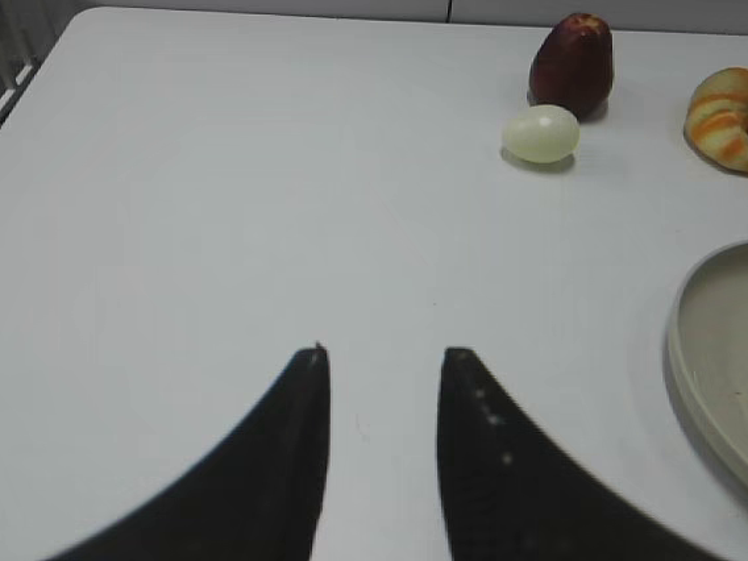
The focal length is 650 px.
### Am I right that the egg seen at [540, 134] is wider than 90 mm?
no

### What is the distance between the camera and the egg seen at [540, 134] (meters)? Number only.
0.474

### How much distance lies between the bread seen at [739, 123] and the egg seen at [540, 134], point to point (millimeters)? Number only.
158

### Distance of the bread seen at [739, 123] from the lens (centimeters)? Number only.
49.6

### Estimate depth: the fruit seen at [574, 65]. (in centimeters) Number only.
50.3

